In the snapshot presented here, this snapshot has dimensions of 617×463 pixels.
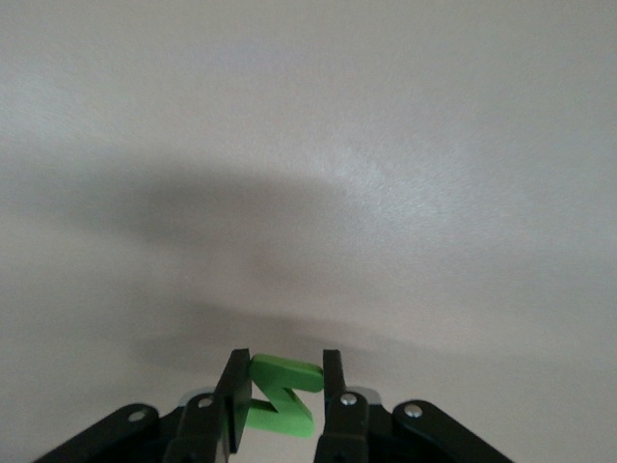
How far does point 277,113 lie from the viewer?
0.172 meters

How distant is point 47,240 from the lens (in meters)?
0.177

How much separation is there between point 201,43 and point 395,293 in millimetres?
148

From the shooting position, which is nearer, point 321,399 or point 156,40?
point 156,40

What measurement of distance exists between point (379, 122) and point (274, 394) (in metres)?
0.127

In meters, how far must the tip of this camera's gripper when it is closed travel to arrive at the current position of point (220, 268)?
0.056

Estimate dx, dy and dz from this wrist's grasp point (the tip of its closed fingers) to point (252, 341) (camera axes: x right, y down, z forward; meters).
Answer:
(-0.018, -0.005, 0.022)

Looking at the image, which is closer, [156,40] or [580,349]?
[156,40]

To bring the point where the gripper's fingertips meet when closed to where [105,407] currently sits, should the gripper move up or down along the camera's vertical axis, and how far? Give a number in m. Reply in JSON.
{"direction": "down", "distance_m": 0.029}

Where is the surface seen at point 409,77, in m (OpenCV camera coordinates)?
(0.046, -0.072, 0.171)

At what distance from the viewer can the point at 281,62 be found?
0.556 ft

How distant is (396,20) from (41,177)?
0.180 meters

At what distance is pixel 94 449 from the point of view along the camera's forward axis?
0.094 metres

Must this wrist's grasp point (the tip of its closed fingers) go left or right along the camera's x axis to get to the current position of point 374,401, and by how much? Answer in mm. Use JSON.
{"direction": "right", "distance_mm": 35}

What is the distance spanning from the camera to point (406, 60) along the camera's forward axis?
0.559 feet

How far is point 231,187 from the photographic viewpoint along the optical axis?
17.6 cm

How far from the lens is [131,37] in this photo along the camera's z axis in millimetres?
167

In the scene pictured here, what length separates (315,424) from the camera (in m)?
0.192

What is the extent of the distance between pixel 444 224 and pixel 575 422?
0.421ft

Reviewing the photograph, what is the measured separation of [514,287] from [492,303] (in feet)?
0.044

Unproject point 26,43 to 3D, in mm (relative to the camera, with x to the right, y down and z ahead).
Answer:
(-128, -85, 166)

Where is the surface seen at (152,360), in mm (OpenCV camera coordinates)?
(-79, 64, 186)

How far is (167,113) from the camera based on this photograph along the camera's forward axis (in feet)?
0.563

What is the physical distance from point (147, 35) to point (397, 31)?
0.114 meters
